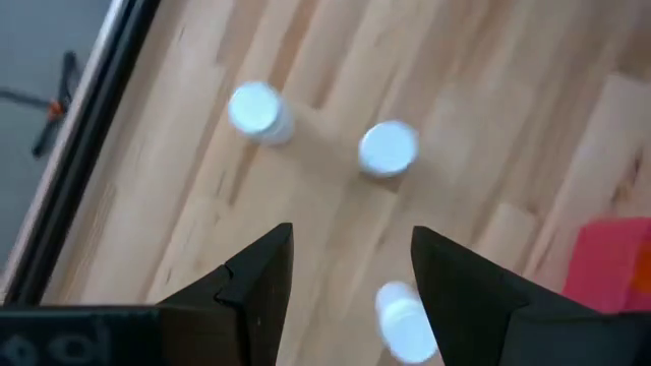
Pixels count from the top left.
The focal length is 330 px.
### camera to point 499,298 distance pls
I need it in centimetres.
Maybe 6 centimeters.

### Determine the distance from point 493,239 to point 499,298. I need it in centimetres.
Looks like 26 centimeters.

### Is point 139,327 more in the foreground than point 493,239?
yep

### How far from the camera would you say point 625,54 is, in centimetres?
I'd say 29 centimeters.

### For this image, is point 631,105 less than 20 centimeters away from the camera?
nope

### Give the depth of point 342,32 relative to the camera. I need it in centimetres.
About 31 centimeters from the camera.

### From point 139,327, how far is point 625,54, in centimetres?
About 41 centimeters, straight-line.

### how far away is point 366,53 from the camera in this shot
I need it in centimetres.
Close to 31 centimeters.

